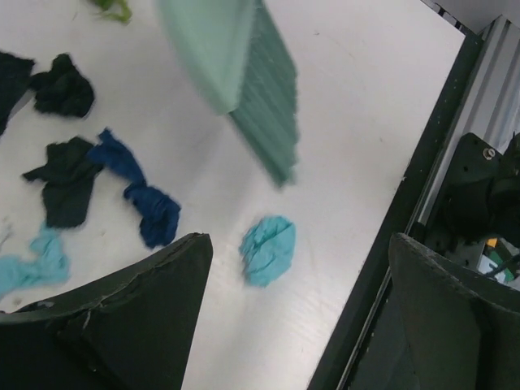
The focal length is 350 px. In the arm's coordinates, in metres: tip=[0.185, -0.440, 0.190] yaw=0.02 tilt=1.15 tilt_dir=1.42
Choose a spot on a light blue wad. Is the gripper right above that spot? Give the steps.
Light blue wad: at (269, 248)
Where the gripper would land: (230, 263)
Gap right in the image ≈ 0.028 m
Gap up in the image ≈ 0.012 m
Image right, in the arm's axes = (cos(yaw), sin(yaw)) = (cos(0.02), sin(0.02)) = (1.000, 0.020)
Image up, in the arm's axes = (-sin(yaw), cos(yaw)) = (-0.020, 1.000)
Move = gap right * image right + gap up * image up = 0.028 * (1.000, 0.020) + 0.012 * (-0.020, 1.000) = (0.028, 0.013) m
Goal = tip + move = (0.185, -0.440) + (0.028, 0.013) = (0.213, -0.427) m
Distance to move = sqrt(0.028^2 + 0.013^2) = 0.031 m
Lined up (within 0.02 m)? 0.031 >= 0.02, so no
